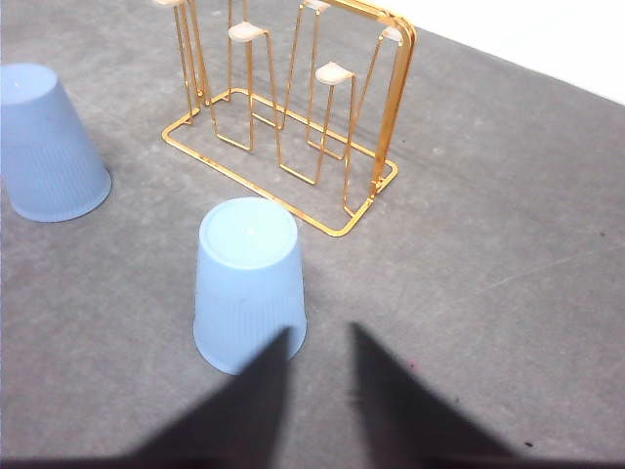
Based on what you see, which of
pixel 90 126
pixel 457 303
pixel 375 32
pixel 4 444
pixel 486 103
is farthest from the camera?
pixel 375 32

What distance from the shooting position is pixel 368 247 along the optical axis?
0.398 metres

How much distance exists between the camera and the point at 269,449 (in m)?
0.097

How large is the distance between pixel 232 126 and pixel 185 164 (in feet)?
0.259

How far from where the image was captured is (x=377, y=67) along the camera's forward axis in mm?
612

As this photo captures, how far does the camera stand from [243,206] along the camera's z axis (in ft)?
0.869

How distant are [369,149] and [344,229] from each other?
0.128m

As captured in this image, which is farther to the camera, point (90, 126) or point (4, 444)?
point (90, 126)

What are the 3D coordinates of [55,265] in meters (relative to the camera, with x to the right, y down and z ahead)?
(-0.211, 0.025, 0.353)

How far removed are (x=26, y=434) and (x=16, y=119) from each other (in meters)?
0.212

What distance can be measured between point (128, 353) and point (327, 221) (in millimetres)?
199

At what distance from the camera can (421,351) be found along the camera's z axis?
0.336m

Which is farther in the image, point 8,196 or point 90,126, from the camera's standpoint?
point 90,126

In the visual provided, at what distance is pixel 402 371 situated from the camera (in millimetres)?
98

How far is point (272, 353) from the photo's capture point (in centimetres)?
10.7

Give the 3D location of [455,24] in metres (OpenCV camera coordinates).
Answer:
(0.206, -0.319, 0.680)

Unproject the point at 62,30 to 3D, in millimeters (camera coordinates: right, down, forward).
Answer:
(-345, -270, 589)

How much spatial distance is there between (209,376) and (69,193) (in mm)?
198

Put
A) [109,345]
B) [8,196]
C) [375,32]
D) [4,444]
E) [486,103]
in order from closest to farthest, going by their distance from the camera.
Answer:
[4,444]
[109,345]
[8,196]
[486,103]
[375,32]

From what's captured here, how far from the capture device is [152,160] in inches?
17.46

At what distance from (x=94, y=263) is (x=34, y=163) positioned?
0.088 m

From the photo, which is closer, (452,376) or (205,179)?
(452,376)

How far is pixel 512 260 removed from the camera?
0.405 meters
